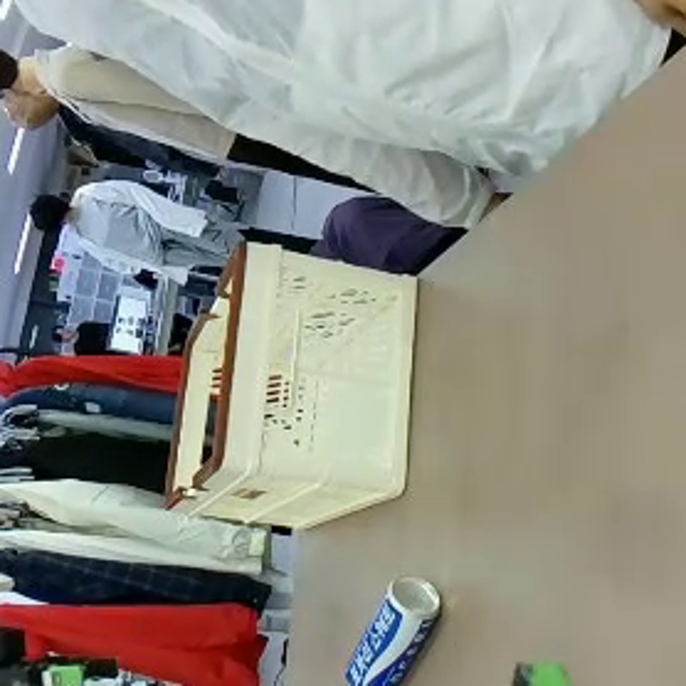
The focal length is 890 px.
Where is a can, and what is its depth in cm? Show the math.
Position in the image: (388, 637)
Opposite edges: (367, 625), (420, 653)
Span in the image = sqrt((420 - 367)^2 + (653 - 625)^2) = 60 px
Actual span: about 5.8 cm
Distance = focal length * actual span / span in the image = 890 * 5.8 / 60 = 86.0 cm
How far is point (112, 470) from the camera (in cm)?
223.0
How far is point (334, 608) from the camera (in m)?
1.09
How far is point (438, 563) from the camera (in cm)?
82.0
